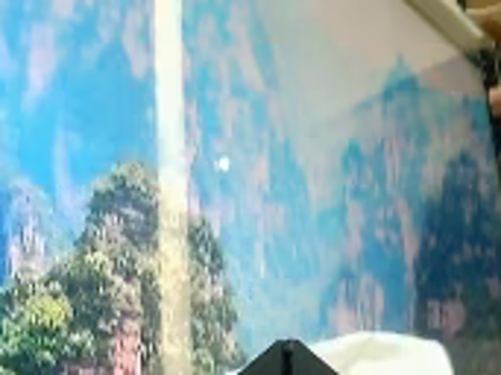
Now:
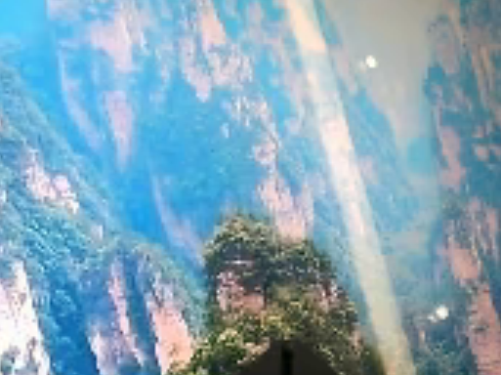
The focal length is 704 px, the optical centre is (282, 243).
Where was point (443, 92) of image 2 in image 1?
[357, 168]
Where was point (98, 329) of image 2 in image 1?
out of view
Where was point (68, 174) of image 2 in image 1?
out of view
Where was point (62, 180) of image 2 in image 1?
out of view
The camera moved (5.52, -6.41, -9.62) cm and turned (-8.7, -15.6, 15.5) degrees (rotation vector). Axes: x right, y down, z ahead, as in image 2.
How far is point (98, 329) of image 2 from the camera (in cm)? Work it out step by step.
Match in image 1: out of view, so can't triangulate
Estimated depth ≈ 46.4 cm
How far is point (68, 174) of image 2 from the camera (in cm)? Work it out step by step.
Match in image 1: out of view, so can't triangulate
Estimated depth ≈ 47.8 cm
